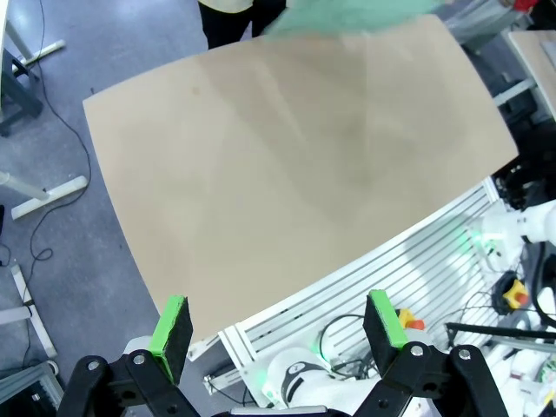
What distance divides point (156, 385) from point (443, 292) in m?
0.980

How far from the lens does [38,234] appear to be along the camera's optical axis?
4.304 ft

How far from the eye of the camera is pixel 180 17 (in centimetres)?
166.2

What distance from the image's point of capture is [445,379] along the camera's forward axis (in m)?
0.087

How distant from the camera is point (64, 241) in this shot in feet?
4.401

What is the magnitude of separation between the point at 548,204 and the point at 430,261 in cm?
42.3

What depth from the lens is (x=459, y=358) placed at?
8.6cm

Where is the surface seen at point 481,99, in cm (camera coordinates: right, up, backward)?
(69.9, 39.2, -86.4)

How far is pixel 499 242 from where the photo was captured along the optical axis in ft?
2.788

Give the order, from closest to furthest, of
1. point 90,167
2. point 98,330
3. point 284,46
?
1. point 284,46
2. point 98,330
3. point 90,167

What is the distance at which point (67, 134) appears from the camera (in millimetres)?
1420

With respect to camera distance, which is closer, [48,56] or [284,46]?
[284,46]

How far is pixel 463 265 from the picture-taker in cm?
89.7

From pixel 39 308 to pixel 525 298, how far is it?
2.142 meters

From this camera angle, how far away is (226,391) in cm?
136.3

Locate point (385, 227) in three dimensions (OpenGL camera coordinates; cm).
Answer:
(25.2, -2.9, -70.1)

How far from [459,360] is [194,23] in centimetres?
210.1

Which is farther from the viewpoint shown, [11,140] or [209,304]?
[11,140]

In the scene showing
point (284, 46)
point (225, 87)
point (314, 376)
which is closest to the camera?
point (314, 376)

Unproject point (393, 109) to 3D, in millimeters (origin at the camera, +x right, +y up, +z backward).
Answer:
(311, 277, -764)

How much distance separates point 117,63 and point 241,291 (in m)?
1.635

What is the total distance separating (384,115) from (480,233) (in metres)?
0.543

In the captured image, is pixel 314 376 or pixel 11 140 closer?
pixel 314 376
